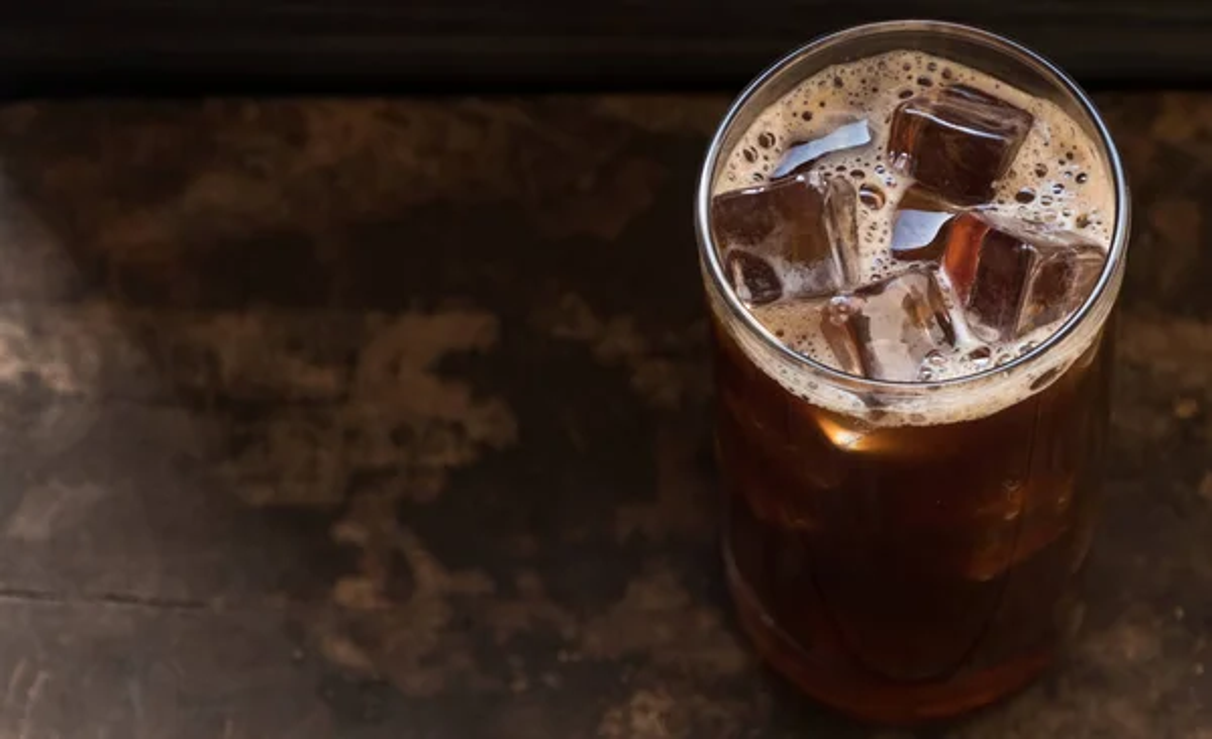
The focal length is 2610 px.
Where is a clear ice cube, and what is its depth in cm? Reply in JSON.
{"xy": [1017, 273], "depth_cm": 47.8}
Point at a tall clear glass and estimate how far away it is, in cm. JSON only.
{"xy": [895, 481], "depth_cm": 49.0}
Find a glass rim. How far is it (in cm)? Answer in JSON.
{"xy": [893, 29], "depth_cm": 50.8}
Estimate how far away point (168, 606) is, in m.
0.605
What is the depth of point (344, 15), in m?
0.654
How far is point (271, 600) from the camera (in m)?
0.601
